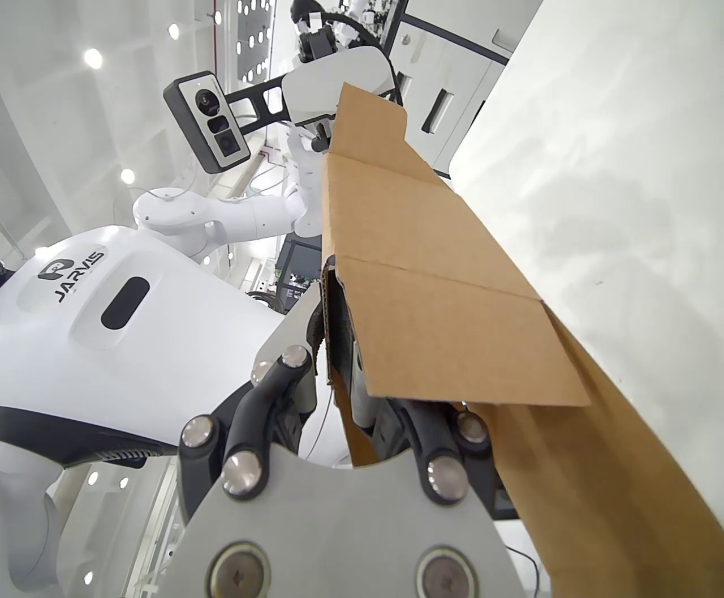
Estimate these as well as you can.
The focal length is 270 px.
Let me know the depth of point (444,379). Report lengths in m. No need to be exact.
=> 0.08 metres
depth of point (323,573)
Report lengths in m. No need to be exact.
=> 0.05 metres
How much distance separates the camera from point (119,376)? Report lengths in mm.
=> 264 millimetres
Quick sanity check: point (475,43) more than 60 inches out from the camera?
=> No
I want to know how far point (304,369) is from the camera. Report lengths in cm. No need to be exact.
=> 8 centimetres
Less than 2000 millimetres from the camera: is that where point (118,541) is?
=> No
